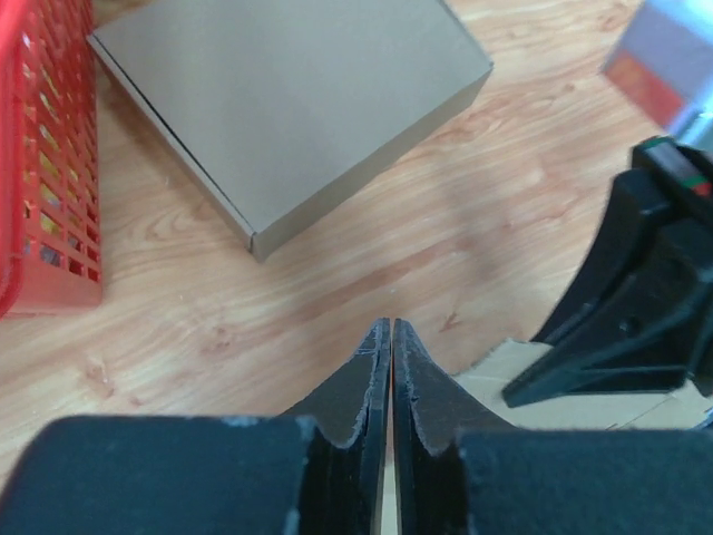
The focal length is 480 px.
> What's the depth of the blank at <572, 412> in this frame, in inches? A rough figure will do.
9
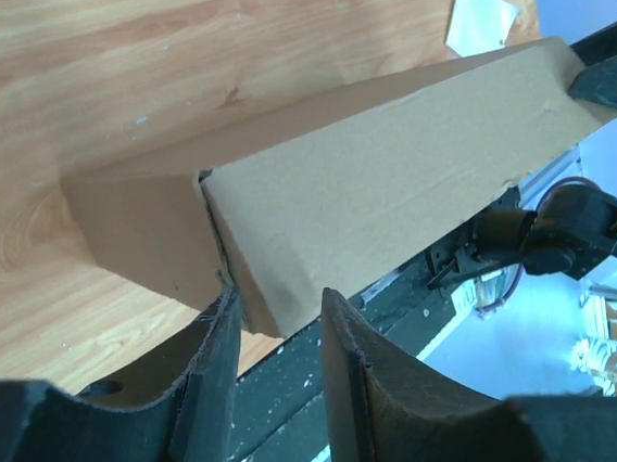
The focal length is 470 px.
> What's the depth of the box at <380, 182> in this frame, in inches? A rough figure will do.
7
